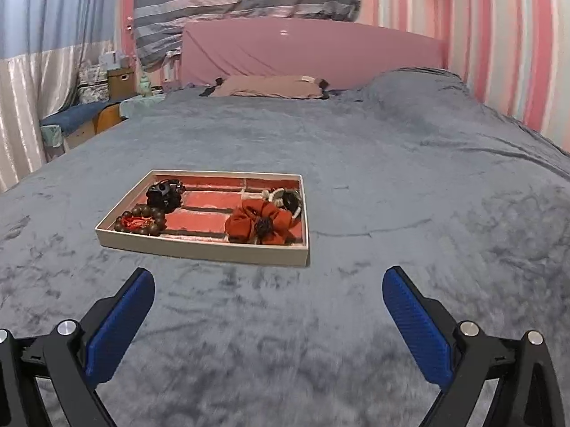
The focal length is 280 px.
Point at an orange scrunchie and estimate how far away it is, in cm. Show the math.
Position in the image: (242, 225)
Edges: (228, 219), (292, 224)
Size in the image = √((292 − 228)² + (224 − 219)²) = 64 px
Actual size ≈ 9.5 cm
Distance = focal length × actual size / size in the image = 280 × 9.5 / 64 = 41.6 cm
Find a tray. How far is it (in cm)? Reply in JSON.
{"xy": [194, 229], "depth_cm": 44.5}
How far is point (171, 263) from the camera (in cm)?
36.8
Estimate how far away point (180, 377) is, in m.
0.220
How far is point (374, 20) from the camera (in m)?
1.679
